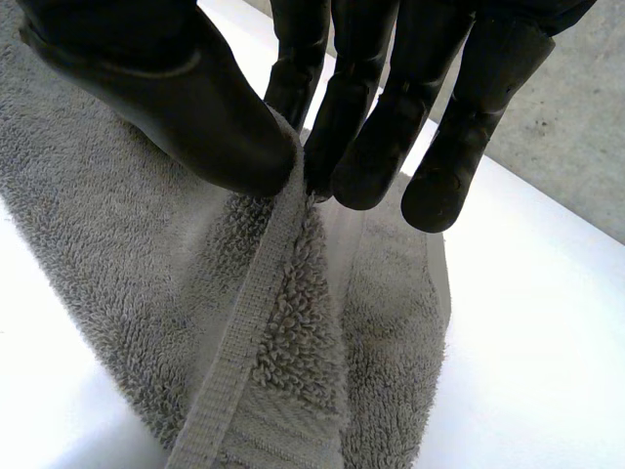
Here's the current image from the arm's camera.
What's the range from the camera to point column 49, row 373?
5.6 inches.

From the camera, how far is point column 558, row 397?
9.3 inches.

Is the distance from the camera to point column 544, row 122 greater than the distance to point column 495, row 231?
Yes.

What distance is point column 270, row 51 from the camera at?
23.0 inches.

Can you tell how far point column 508, row 394 is from the camera?
8.8 inches.

What's the distance to point column 513, row 378 from the camera position?
9.3 inches.

